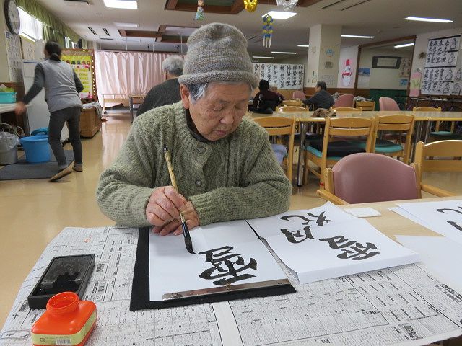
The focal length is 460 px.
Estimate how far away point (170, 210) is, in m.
1.031
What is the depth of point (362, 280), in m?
0.902
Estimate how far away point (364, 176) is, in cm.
156.3
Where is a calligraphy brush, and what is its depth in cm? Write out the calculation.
Position in the image: (181, 214)
Edges: (164, 146), (190, 253)
Apparent size = sqrt((190 - 164)^2 + (253 - 146)^2) = 110 px
Actual size: about 23.7 cm
Depth = focal length * actual size / apparent size = 460 * 23.7 / 110 = 99.1 cm
